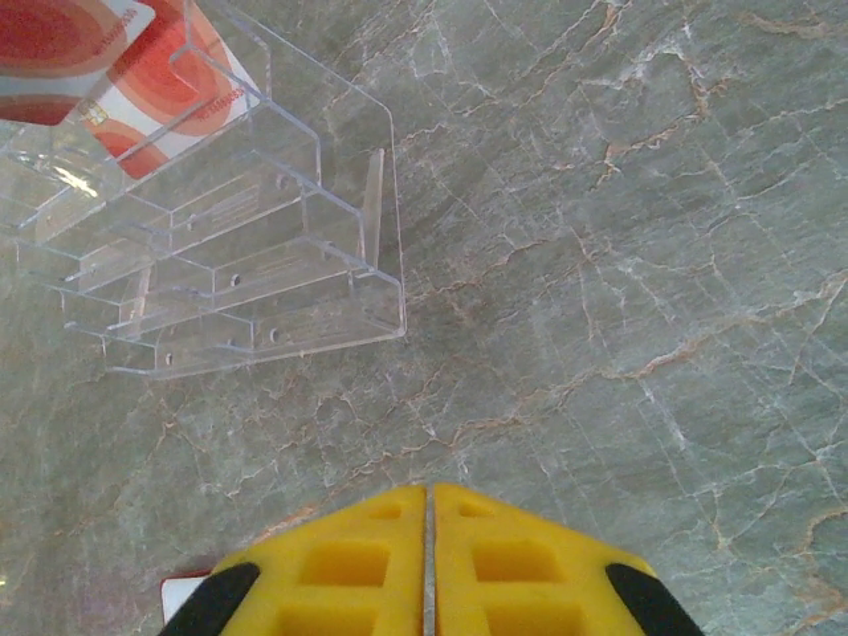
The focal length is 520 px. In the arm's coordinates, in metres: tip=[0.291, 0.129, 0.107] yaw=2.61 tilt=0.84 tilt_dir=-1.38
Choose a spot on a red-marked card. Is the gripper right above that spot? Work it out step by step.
Red-marked card: pixel (160, 85)
Spot straight below the gripper: (600, 454)
Gap right in the image ≈ -0.119 m
Gap up in the image ≈ 0.128 m
Image right, in the arm's axes = (cos(yaw), sin(yaw)) = (cos(2.61), sin(2.61)) = (-0.862, 0.507)
Image up, in the arm's axes = (-sin(yaw), cos(yaw)) = (-0.507, -0.862)
Move = gap right × image right + gap up × image up = -0.119 × (-0.862, 0.507) + 0.128 × (-0.507, -0.862) = (0.038, -0.171) m
New position = tip + move = (0.291, 0.129) + (0.038, -0.171) = (0.329, -0.042) m
Length of the move = √(0.038² + (-0.171)²) = 0.175 m
Lined up (within 0.02 m)? 0.175 ≥ 0.02, so no
